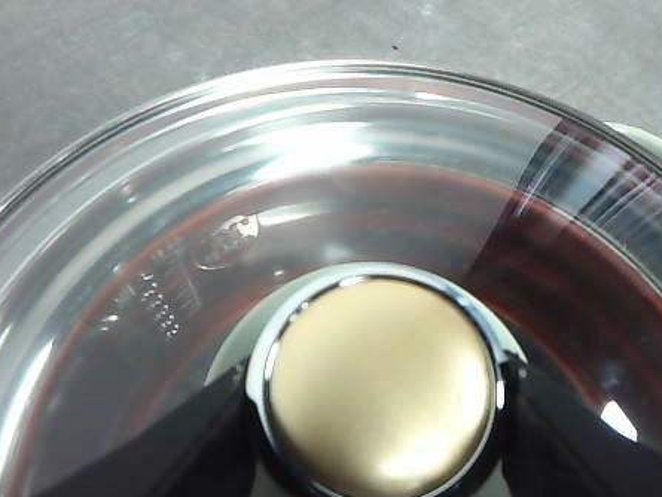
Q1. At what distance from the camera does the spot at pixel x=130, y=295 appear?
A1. about 7.3 inches

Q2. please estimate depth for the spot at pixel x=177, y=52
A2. about 17.2 inches

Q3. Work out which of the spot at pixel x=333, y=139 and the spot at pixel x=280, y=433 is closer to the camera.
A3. the spot at pixel x=280, y=433

